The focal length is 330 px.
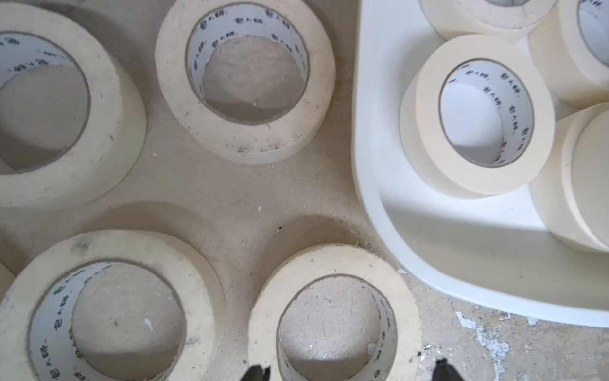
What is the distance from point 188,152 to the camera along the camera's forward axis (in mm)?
257

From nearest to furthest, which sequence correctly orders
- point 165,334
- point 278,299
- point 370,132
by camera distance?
point 370,132 < point 278,299 < point 165,334

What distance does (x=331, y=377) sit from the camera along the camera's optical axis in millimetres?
243

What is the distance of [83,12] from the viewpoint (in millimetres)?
267

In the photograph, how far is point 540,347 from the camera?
0.249 metres

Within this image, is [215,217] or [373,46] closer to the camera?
[373,46]

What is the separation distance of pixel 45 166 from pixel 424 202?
251 millimetres

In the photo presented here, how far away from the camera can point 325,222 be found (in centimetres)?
25.6

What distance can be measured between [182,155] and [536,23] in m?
0.296

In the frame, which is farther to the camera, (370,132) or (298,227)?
(298,227)

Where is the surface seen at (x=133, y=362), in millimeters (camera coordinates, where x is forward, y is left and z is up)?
(239, 113, -110)

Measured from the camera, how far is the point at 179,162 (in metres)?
0.256

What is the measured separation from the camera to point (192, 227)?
252 mm

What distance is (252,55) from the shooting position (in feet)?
0.882

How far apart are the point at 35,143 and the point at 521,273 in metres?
0.367

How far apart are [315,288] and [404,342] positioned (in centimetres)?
7.5

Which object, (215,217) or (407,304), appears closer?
(407,304)

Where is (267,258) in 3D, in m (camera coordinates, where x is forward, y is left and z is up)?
(0.251, 0.026, -0.048)

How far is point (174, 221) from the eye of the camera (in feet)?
0.825

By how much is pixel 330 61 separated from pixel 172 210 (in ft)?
0.494

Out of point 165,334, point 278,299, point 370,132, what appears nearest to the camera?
point 370,132

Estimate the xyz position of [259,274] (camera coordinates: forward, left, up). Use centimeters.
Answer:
(25.0, 3.2, -5.9)

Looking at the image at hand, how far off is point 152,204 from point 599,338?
0.386m
